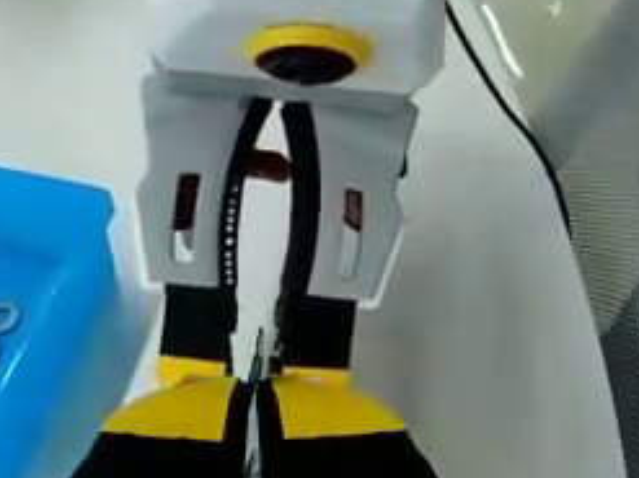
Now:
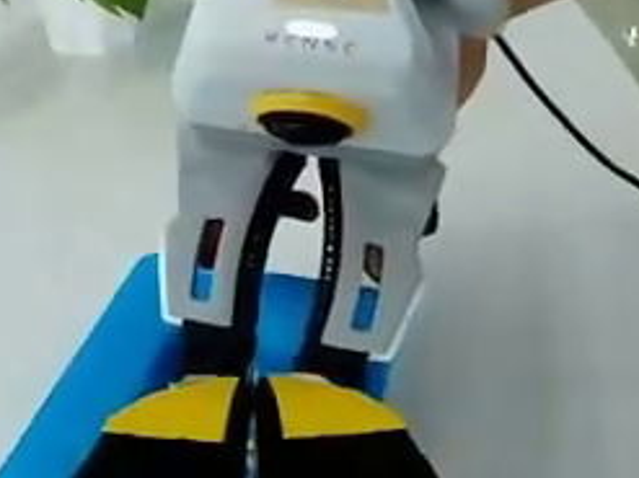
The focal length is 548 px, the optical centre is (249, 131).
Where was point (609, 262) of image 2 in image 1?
hidden
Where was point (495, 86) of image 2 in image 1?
hidden
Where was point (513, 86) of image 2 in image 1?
hidden
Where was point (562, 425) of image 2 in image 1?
hidden
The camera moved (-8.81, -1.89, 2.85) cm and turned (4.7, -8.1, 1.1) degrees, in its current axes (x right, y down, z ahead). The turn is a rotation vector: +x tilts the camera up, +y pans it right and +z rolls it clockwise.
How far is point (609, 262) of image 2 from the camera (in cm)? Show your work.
Match in image 1: hidden, so can't triangulate
Depth by eye ≈ 27.4 cm
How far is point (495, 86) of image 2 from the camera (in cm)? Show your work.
Match in image 1: hidden, so can't triangulate
Depth by eye ≈ 47.7 cm
